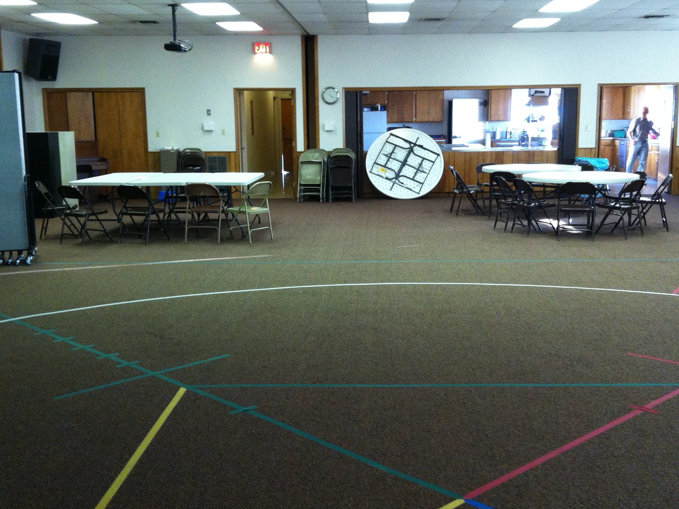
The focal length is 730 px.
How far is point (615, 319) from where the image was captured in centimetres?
532

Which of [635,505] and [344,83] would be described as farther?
[344,83]

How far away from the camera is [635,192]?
9.62 metres

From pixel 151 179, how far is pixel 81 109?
565 centimetres

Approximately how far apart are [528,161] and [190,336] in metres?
10.7

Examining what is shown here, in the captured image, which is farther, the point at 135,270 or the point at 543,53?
the point at 543,53

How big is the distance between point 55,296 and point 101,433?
3.15 meters

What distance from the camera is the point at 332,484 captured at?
3053 millimetres

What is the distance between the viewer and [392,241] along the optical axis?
29.6ft

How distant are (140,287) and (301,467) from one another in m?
3.92

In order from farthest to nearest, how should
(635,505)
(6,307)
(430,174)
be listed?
(430,174) → (6,307) → (635,505)

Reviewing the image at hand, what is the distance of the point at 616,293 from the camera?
612 centimetres

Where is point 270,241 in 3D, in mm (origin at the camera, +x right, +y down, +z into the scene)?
(-862, -160, 9213)

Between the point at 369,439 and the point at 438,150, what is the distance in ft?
33.7

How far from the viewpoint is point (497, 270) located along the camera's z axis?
23.4 feet

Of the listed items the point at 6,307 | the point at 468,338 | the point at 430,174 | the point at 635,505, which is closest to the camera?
the point at 635,505

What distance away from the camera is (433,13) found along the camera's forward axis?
1156 cm

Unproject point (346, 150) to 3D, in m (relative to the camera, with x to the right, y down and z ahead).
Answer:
(0.14, -2.03, 14.24)

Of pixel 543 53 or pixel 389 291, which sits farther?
pixel 543 53

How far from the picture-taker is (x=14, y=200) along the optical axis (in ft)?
25.1

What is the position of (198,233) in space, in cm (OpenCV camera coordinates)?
(-188, -27, 988)

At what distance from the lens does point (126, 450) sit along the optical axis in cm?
341

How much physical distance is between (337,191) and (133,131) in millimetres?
4243
